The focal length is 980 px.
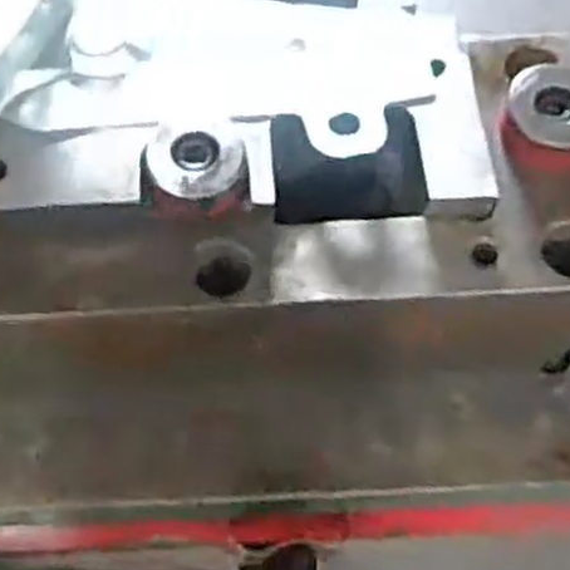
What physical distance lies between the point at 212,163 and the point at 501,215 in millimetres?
135

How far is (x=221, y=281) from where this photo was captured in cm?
45.1

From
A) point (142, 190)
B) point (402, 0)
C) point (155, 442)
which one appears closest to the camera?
point (142, 190)

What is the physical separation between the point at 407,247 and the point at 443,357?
0.09 m

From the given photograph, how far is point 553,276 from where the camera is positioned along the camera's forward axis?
45.9 centimetres

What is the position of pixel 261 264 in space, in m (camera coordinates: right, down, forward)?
(-0.011, -0.009, 0.449)

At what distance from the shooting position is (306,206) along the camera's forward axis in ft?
1.51

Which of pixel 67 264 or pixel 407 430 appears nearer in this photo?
pixel 67 264

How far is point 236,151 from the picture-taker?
1.452 feet

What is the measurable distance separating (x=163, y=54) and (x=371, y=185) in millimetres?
117

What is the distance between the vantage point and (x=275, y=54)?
0.48 m

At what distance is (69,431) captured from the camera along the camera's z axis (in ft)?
1.65

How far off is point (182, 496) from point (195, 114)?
208 millimetres

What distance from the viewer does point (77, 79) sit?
1.478ft

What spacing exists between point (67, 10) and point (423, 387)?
0.860 feet

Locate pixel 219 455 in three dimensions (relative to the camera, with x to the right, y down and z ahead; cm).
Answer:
(-3.5, 9.1, 51.6)

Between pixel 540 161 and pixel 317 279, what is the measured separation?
0.383 ft

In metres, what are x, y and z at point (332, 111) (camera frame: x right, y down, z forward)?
(0.021, -0.082, 0.470)

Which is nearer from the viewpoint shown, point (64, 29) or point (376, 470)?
point (64, 29)

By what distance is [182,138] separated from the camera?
0.43m

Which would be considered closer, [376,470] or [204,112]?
[204,112]

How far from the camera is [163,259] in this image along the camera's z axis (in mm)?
456

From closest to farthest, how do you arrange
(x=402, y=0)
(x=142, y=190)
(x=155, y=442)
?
1. (x=142, y=190)
2. (x=155, y=442)
3. (x=402, y=0)
